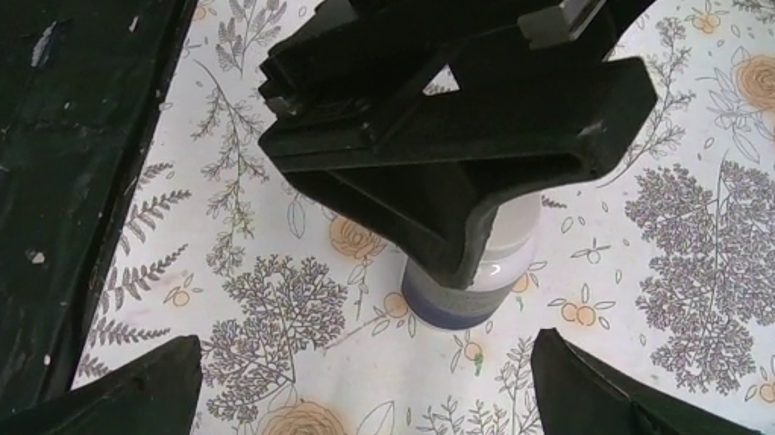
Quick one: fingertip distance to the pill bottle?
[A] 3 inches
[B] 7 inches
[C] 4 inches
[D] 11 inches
C
